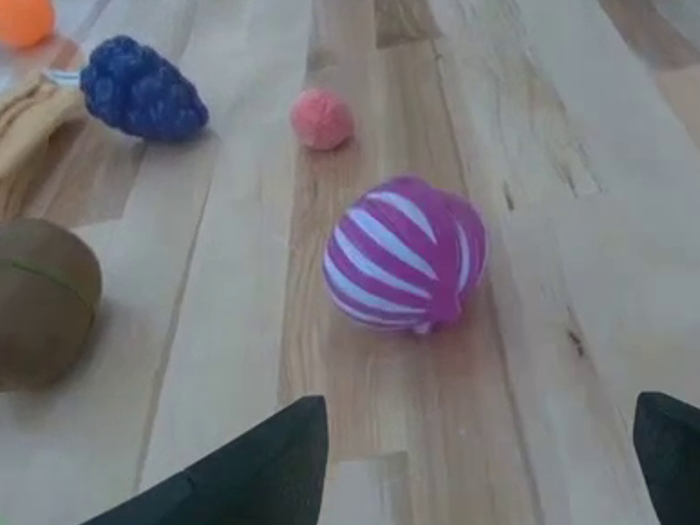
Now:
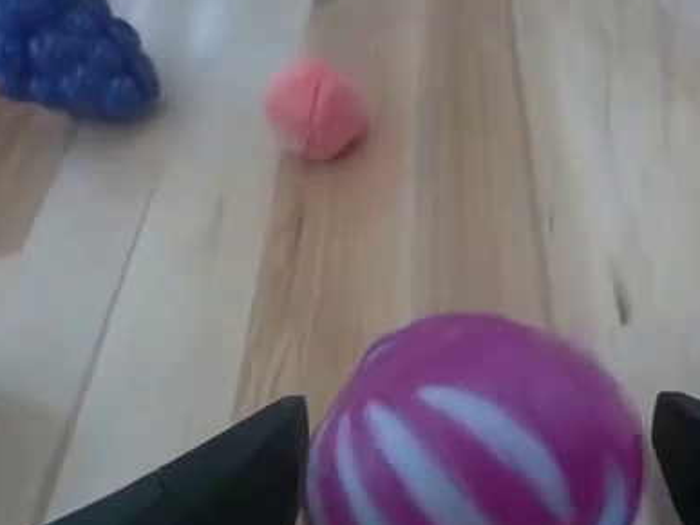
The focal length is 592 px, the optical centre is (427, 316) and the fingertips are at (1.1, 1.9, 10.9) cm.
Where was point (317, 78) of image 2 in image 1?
[325, 98]
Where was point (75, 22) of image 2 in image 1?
[160, 74]
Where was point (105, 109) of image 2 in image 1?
[176, 129]
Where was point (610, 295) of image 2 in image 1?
[503, 197]
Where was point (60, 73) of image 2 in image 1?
[149, 106]
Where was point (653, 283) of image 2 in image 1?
[525, 189]
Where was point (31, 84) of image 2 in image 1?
[129, 113]
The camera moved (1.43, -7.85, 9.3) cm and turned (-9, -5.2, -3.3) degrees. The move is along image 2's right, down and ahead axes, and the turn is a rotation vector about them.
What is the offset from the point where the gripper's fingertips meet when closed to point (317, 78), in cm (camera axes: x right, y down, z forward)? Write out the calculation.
In image 1: (325, 98)
Lens distortion: small
Corrected for the turn = (325, 98) rotated by (9, 5.2, 3.3) degrees = (390, -16)
Disparity in y = -16 - 78 = -94 px
Pixels from centre = -16 - 316 = -332 px
Depth = (focal length × move down - pixels from centre × move ahead) / disparity = (592 × (-7.85) - (-332) × 9.3) / (-94) = (-4647.2 - (-3087.6)) / (-94) = -1559.6 / (-94) = 16.6 cm
Right of the camera = (x - centre x) × depth / focal length = (317 - 427) × 16.6 / 592 = -3.1 cm
Down from the camera = (y - centre y) × depth / focal length = (78 - 316) × 16.6 / 592 = -6.7 cm
Offset = (right, down, depth) - fingertips = (-3.1, -6.7, 16.6) - (1.1, 1.9, 10.9) = (-4.2, -8.6, 5.7) cm
Between the fingers? no
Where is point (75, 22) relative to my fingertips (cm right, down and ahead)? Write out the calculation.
In image 1: (160, 74)
Lens distortion: small
Corrected for the turn = (160, 74) rotated by (9, 5.2, 3.3) degrees = (221, -46)
Disparity in x = 221 - 75 = 146 px
Pixels from centre = 221 - 427 = -206 px
Depth = (focal length × move right - pixels from centre × move ahead) / disparity = (592 × 1.43 - (-206) × 9.3) / 146 = (846.56 - (-1915.8)) / 146 = 2762.36 / 146 = 18.9 cm
Right of the camera ≈ -11.4 cm
Down from the camera ≈ -9.4 cm
Offset = (right, down, depth) - fingertips = (-11.4, -9.4, 18.9) - (1.1, 1.9, 10.9) = (-12.5, -11.3, 8.0) cm
Between the fingers? no
